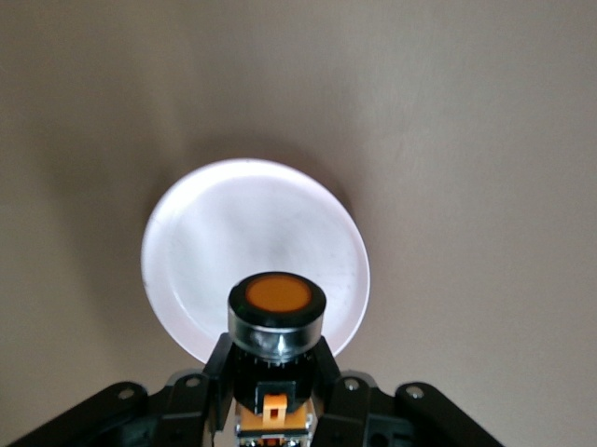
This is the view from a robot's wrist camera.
Q1. Say which is more distant from the camera: the pink plate @ (215, 242) or the switch @ (276, 318). Answer in a sentence.
A1. That's the pink plate.

Q2. what depth is the surface at (498, 284) at
Give it in cm. Tell me briefly.
A2. 27.9 cm from the camera.

Q3. Guess how far the surface at (7, 311) is from the lens. Give it in cm. Answer in a sentence.
A3. Its depth is about 34.8 cm.

Q4. Give the depth of the surface at (557, 343) relative to the camera. Give it in cm. Answer in a sentence.
A4. I'd estimate 28.4 cm.

Q5. From where this photo was taken, how far away is the surface at (468, 245) in cm? Answer in a sentence.
A5. I'd estimate 27.6 cm.

Q6. i need the depth for the surface at (574, 153)
Give it in cm. Answer in a sentence.
A6. The depth is 25.1 cm.

